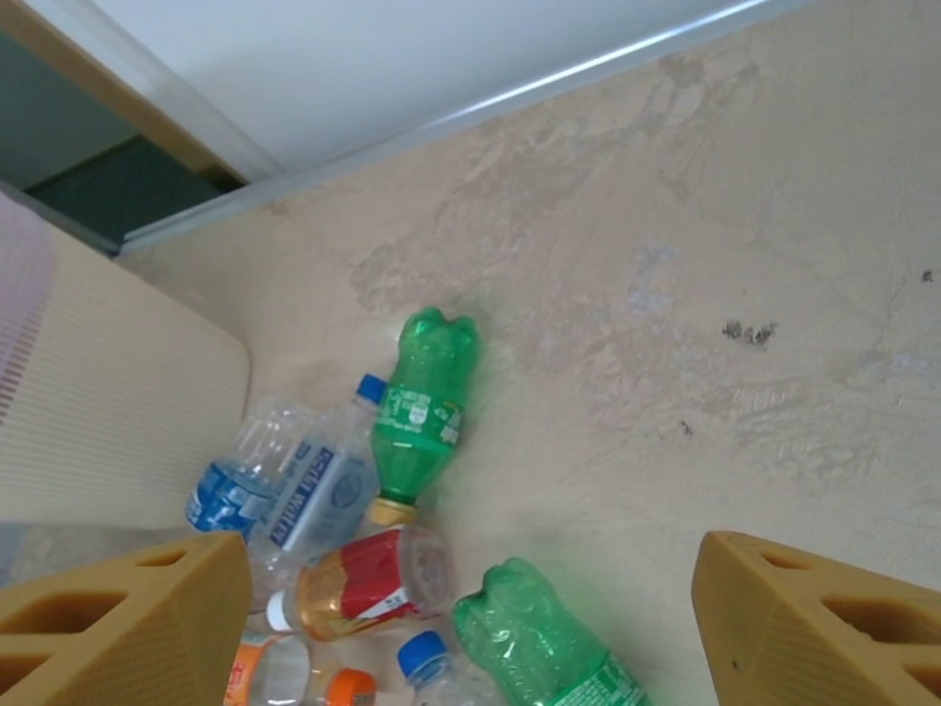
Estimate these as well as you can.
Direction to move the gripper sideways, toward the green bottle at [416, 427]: left.
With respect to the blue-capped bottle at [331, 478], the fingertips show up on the right side of the frame.
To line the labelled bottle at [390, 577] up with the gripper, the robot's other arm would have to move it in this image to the right.
